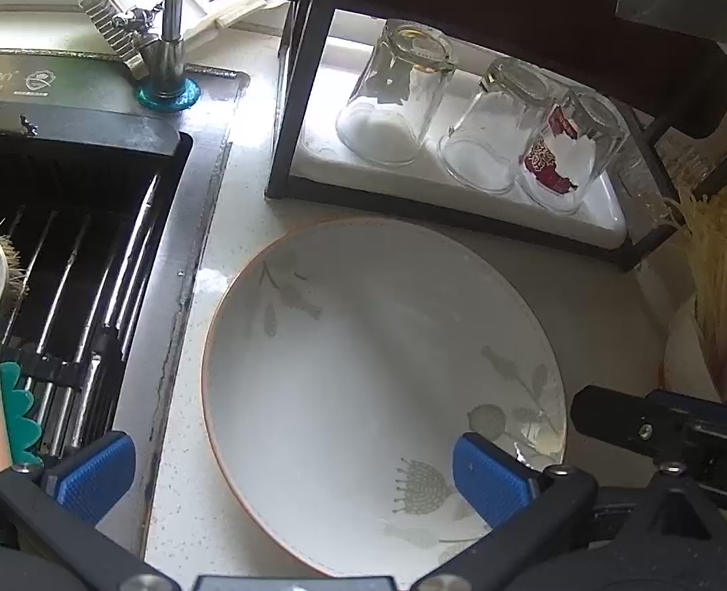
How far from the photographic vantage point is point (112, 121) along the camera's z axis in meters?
0.294

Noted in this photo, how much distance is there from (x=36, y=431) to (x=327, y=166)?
243 millimetres

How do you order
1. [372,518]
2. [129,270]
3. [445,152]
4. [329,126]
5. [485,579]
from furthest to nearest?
[445,152] → [329,126] → [129,270] → [372,518] → [485,579]

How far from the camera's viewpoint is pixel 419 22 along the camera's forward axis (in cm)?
28.3

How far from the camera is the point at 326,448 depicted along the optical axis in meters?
0.237

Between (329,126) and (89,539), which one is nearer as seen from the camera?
(89,539)

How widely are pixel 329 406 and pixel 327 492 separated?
4.4cm

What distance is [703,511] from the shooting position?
7.4cm

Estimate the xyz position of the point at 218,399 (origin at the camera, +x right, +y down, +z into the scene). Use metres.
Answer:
(-0.063, 0.045, 0.213)

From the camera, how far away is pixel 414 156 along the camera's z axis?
0.343 m

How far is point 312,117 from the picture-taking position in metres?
0.321

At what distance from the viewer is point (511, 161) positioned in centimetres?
36.8

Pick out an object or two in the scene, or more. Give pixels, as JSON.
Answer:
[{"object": "roll-up drying rack", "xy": [76, 370]}]

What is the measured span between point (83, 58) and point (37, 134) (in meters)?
0.092

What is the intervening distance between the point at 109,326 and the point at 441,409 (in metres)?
0.182

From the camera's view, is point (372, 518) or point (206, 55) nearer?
point (372, 518)

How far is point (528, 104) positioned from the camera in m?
0.319

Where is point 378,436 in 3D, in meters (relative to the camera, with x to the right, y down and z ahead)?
(0.008, 0.070, 0.248)
